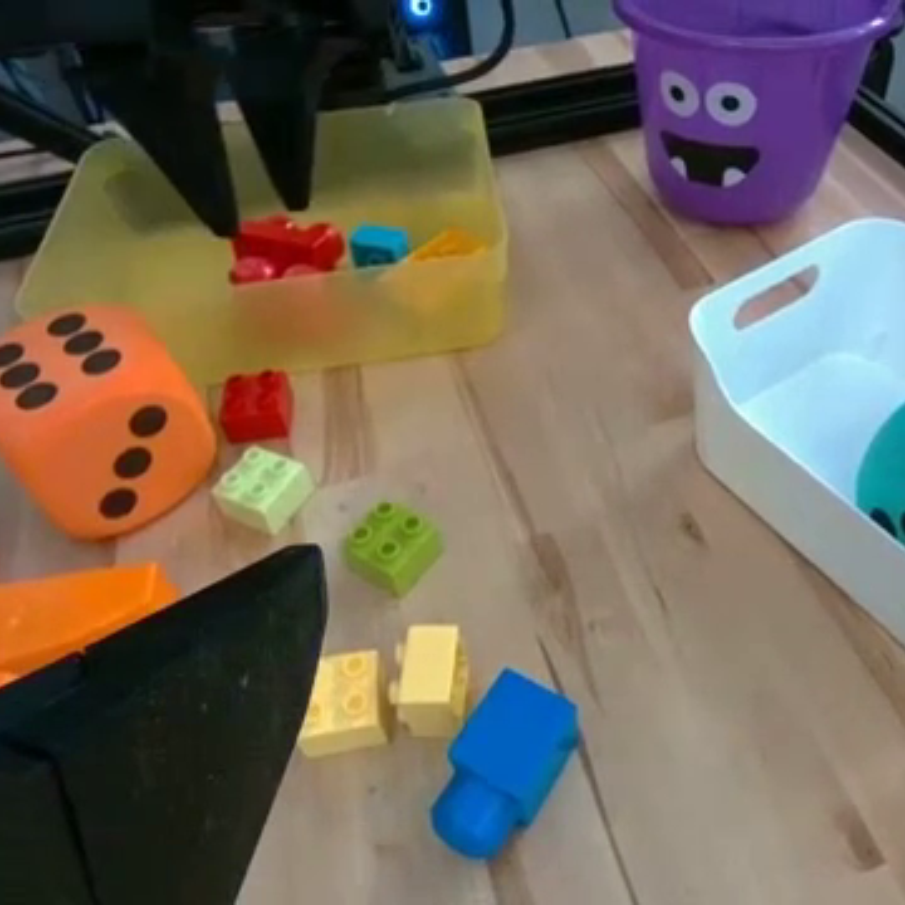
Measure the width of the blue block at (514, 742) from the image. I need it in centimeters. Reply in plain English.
The blue block at (514, 742) has a width of 3.6 centimetres.
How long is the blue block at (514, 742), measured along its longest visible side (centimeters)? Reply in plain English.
At full length, the blue block at (514, 742) measures close to 6.0 centimetres.
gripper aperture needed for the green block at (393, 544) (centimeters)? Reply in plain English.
Measured across, the green block at (393, 544) comes to 3.7 centimetres.
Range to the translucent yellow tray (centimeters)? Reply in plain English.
The translucent yellow tray is at a depth of 58.4 centimetres.
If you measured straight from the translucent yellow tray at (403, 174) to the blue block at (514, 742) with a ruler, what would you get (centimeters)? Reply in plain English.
The direct distance between the translucent yellow tray at (403, 174) and the blue block at (514, 742) works out to 43.3 centimetres.
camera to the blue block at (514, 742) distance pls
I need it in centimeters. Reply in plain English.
The blue block at (514, 742) is at a depth of 28.4 centimetres.
